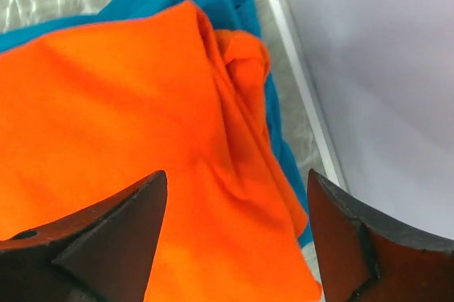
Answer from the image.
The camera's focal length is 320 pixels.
Ignoring left-right and up-down, how far ahead of the fingers along the approach axis is the cloth near <228, 10> in inches? Answer: Around 4.2 in forward.
Is my end effector aligned on the cloth near <228, 10> inside 2 in? Return a boolean. Answer: true
